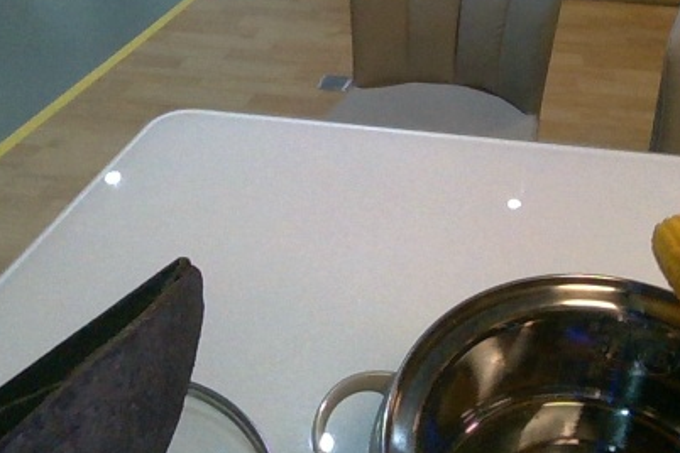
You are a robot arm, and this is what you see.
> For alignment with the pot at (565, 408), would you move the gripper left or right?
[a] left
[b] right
[b]
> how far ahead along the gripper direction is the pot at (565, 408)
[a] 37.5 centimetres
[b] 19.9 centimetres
[b]
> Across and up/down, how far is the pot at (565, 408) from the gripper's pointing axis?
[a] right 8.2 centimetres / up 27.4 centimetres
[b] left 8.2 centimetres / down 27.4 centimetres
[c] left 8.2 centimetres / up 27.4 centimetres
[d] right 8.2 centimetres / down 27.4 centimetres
[d]
